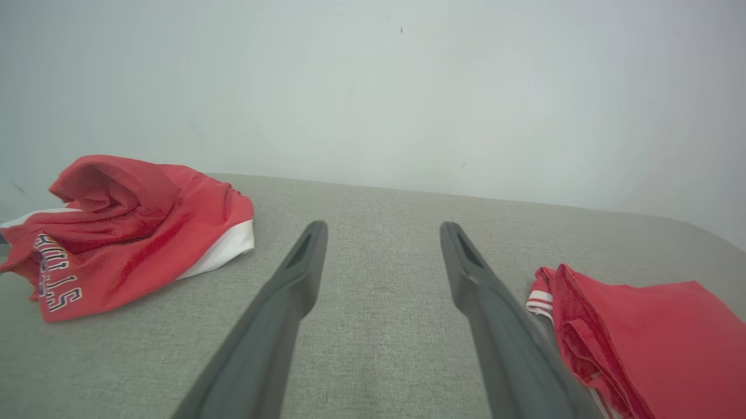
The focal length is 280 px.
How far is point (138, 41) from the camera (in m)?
0.505
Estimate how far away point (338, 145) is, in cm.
61.2
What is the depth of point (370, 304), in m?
0.244
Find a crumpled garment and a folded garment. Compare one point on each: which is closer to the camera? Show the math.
Crumpled garment: pixel (125, 230), depth ≈ 22.4 cm
Folded garment: pixel (641, 338), depth ≈ 19.9 cm
Compare the depths: 19.9 < 22.4
Closer: folded garment
